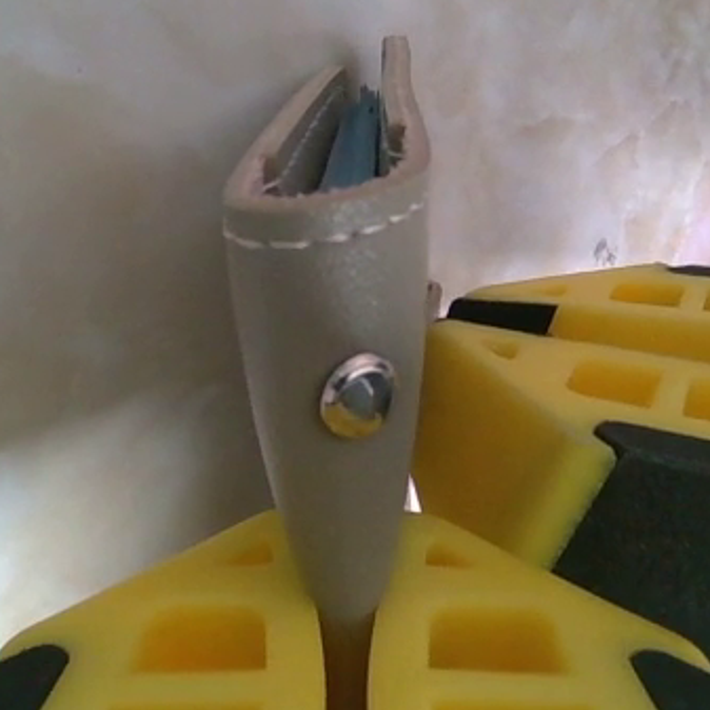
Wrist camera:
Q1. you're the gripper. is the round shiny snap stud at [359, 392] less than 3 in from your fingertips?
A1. Yes.

